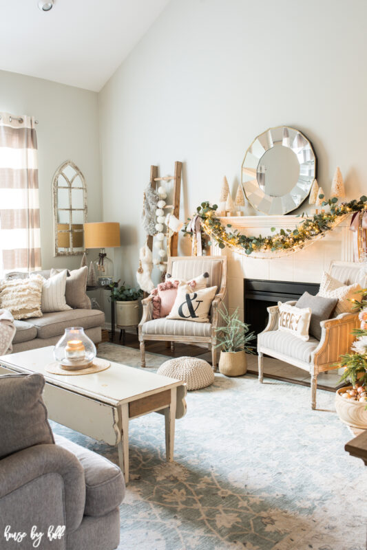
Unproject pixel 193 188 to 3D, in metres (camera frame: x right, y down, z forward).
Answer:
(0.10, -0.92, 5.30)

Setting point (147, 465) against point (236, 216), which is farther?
point (236, 216)

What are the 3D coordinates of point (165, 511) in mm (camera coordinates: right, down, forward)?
(-80, 1056, 2248)

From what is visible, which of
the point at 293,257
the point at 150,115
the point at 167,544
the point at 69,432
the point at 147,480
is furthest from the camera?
the point at 150,115

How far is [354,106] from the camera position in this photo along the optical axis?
401 cm

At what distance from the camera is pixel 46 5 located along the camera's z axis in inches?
185

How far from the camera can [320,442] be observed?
9.58 ft

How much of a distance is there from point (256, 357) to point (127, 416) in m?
2.56

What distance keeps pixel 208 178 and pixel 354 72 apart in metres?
1.71

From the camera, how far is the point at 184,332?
14.6 feet

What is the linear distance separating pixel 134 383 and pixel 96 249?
376 centimetres

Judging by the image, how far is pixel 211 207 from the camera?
502 centimetres

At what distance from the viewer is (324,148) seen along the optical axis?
4.23 metres

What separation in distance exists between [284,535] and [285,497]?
0.30 meters

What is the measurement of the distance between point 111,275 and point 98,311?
1.15 meters

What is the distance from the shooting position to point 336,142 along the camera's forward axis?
415 centimetres

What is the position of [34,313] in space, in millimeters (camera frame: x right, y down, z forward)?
(-1371, 351, 4621)

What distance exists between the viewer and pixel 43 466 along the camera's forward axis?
1.43 m

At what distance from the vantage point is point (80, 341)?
2.91 meters

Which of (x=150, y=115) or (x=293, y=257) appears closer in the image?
(x=293, y=257)

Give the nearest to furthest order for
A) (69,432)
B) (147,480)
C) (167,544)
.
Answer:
1. (167,544)
2. (147,480)
3. (69,432)

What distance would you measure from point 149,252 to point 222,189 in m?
1.20
